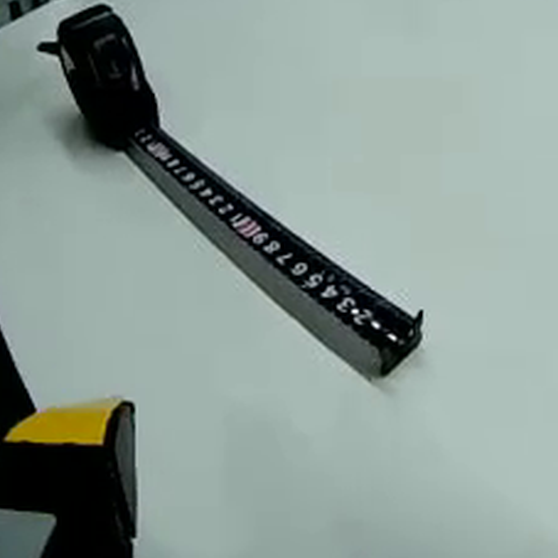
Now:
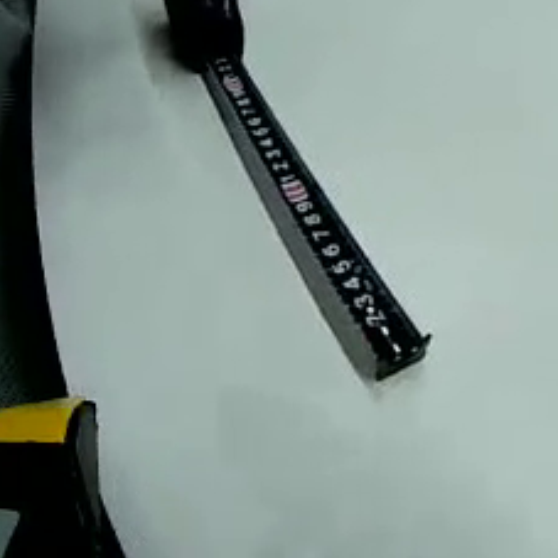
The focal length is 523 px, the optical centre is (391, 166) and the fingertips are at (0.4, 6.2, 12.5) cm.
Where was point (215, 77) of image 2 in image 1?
[139, 148]
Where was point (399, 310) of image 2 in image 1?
[384, 302]
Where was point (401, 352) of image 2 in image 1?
[400, 340]
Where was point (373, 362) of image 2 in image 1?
[375, 358]
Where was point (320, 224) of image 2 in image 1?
[281, 249]
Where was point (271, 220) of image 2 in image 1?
[229, 258]
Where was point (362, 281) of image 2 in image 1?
[339, 287]
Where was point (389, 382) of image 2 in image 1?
[395, 374]
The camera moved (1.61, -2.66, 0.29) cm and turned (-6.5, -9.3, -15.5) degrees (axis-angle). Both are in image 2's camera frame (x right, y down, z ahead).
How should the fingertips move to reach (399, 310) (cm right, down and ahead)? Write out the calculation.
Match in image 1: (384, 302)
Lens distortion: small
Without the rotation = (384, 302) rotated by (6.5, 9.3, 15.5) degrees = (440, 246)
Disparity in y = 246 − 310 = -64 px
Pixels from centre = 246 − 166 = 80 px
Depth = (focal length × move down − pixels from centre × move ahead) ÷ disparity = (523 × (-2.66) − 80 × 0.29) ÷ (-64) = (-1391.18 − 23.2) ÷ (-64) = -1414.38 ÷ (-64) = 22.1 cm
Right of the camera ≈ 0.4 cm
Down from the camera ≈ 6.3 cm
From the fingertips = (right, down, depth) − fingertips = (0.4, 6.3, 22.1) − (0.4, 6.2, 12.5) = (0.0, 0.1, 9.6) cm
Between the fingers? no
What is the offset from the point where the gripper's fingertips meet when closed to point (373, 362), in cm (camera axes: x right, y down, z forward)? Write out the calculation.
Match in image 1: (375, 358)
Lens distortion: small
Without the rotation = (375, 358) rotated by (6.5, 9.3, 15.5) degrees = (417, 294)
Disparity in y = 294 − 362 = -68 px
Pixels from centre = 294 − 166 = 128 px
Depth = (focal length × move down − pixels from centre × move ahead) ÷ disparity = (523 × (-2.66) − 128 × 0.29) ÷ (-68) = (-1391.18 − 37.12) ÷ (-68) = -1428.3 ÷ (-68) = 21.0 cm
Right of the camera ≈ -0.7 cm
Down from the camera ≈ 8.3 cm
From the fingertips = (right, down, depth) − fingertips = (-0.7, 8.3, 21.0) − (0.4, 6.2, 12.5) = (-1.1, 2.1, 8.5) cm
Between the fingers? no
